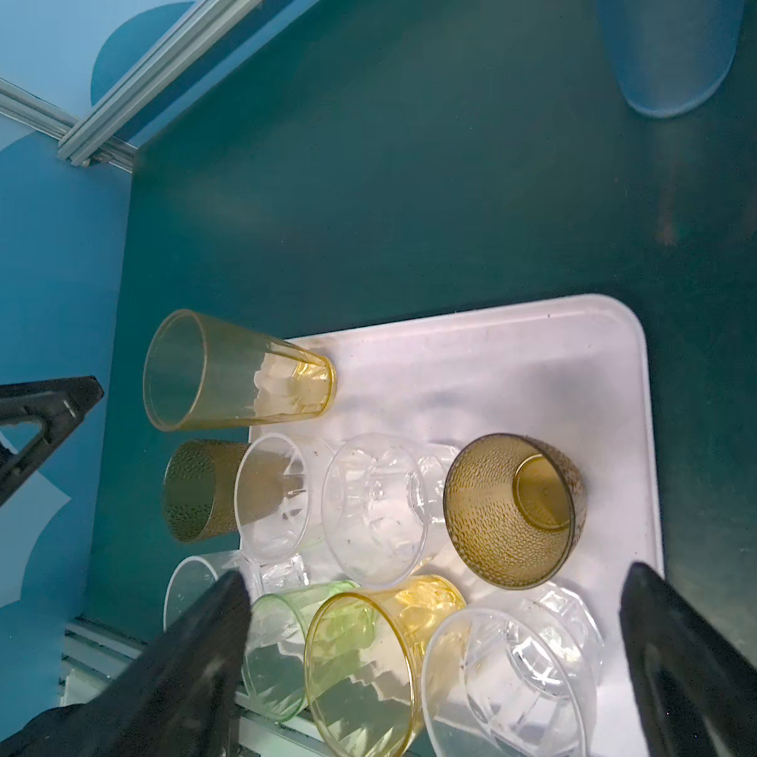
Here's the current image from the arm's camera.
Operator: Which side of the frame, left or right, holds the pale blue tumbler?
Robot: right
Operator: Pulling the pale blue tumbler toward the side edge of the photo it's farthest from: left or right?
Robot: left
